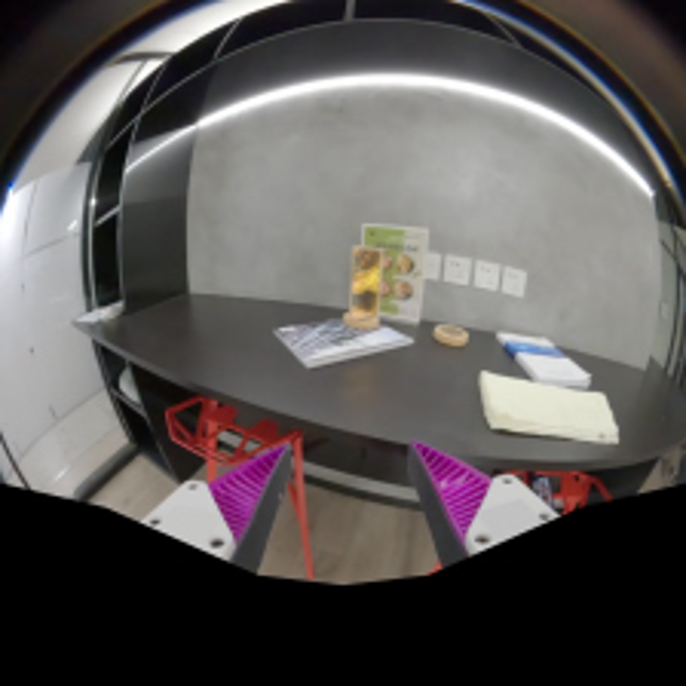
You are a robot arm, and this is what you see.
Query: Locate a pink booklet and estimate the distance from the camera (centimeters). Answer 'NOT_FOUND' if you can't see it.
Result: NOT_FOUND
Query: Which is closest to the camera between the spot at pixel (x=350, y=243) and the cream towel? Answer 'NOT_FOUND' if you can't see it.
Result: the cream towel
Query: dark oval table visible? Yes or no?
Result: yes
